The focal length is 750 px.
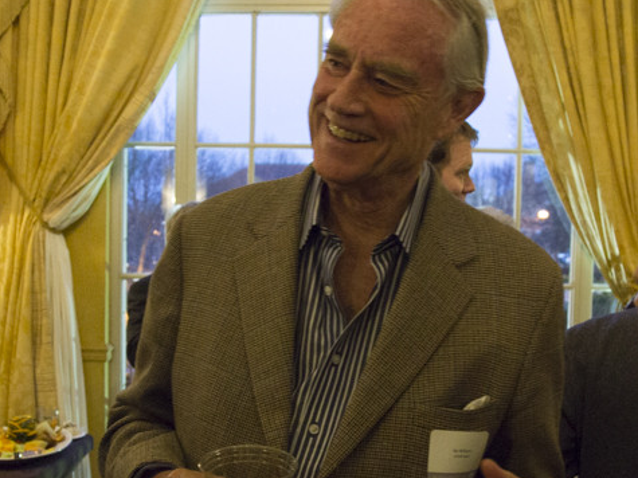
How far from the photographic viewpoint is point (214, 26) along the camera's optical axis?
13.9 ft

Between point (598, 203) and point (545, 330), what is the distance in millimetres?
2738

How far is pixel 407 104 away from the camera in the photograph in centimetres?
143

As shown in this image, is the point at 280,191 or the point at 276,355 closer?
the point at 276,355

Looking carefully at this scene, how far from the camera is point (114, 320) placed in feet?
13.6

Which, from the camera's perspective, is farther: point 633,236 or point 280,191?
point 633,236

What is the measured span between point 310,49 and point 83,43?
1.19m

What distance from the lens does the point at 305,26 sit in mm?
4210

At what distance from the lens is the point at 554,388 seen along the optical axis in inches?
51.6

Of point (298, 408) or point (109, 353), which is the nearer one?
point (298, 408)

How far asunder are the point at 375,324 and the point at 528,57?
295cm

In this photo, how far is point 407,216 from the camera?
1.42 meters

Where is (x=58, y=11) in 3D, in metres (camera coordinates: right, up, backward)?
(-1.32, 1.14, -3.90)

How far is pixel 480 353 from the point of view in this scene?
1260 mm

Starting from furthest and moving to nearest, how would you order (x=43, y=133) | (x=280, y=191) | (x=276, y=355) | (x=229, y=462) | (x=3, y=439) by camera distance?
(x=43, y=133) → (x=3, y=439) → (x=280, y=191) → (x=276, y=355) → (x=229, y=462)

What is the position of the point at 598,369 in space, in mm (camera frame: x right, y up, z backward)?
(675, -318, -1782)

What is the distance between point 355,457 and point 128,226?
3.26 meters

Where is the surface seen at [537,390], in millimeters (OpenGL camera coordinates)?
(380, -264, -1280)

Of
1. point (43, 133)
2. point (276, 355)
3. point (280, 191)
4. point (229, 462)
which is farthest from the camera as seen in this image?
point (43, 133)

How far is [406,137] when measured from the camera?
4.66 ft

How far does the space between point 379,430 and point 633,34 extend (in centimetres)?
325

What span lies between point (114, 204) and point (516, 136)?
225 centimetres

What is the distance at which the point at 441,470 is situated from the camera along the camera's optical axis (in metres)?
1.09
